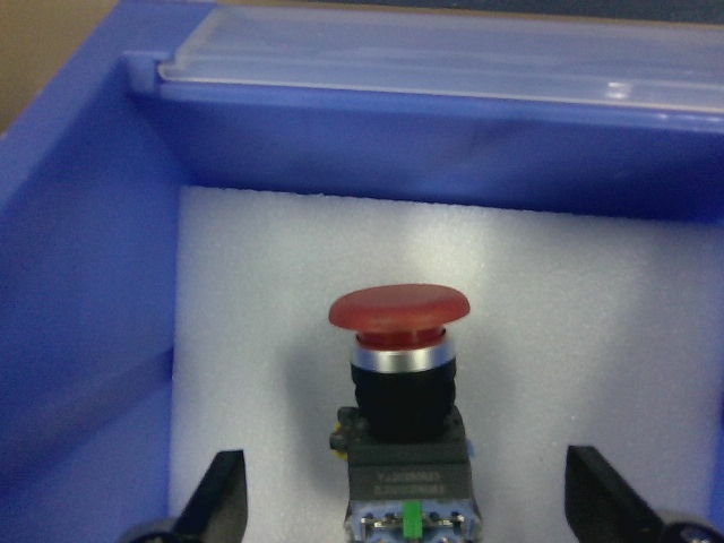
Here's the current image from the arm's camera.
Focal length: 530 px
Operator: A point one quarter of the way from the white foam toward the red button at [393, 317] lies on which side of the white foam, left or right?
Robot: left
Operator: If some code reports x(the red button at [393, 317]) < x(the white foam) for this photo, which way across the image, right or left, does its x-axis run?
Robot: right
